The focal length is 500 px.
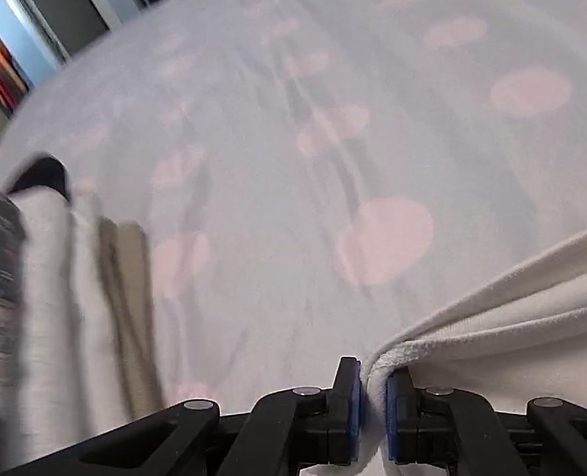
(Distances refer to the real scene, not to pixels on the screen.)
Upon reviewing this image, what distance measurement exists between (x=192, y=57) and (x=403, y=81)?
424 mm

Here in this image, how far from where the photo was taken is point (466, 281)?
0.916ft

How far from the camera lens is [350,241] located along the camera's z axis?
34.1 centimetres

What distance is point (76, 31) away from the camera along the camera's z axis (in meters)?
3.37

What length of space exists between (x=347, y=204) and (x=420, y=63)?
19.4cm

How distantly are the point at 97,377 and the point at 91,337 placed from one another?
34 millimetres

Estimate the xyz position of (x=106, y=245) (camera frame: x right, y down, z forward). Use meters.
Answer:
(-0.162, 0.006, 0.410)

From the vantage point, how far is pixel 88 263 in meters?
0.35

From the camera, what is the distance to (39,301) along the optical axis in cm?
28.0

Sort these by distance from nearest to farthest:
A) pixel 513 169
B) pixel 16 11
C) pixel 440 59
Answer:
pixel 513 169, pixel 440 59, pixel 16 11

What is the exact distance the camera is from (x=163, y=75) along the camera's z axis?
757 millimetres

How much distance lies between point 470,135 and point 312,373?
8.50 inches

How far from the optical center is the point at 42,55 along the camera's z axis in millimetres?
3109

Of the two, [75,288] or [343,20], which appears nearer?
[75,288]

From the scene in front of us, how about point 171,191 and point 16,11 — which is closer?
point 171,191

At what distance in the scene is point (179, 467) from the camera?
0.243 ft

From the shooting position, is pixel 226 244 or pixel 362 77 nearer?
pixel 226 244

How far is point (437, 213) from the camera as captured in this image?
0.32 metres

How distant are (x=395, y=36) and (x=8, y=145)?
920mm

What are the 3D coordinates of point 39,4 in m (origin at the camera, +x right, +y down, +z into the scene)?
(-1.899, -1.660, 2.982)

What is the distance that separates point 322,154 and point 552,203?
20.1 centimetres

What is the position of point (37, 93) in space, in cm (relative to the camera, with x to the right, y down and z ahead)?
(-73.6, -40.4, 123.7)

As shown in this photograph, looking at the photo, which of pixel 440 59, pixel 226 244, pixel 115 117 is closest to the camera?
pixel 226 244
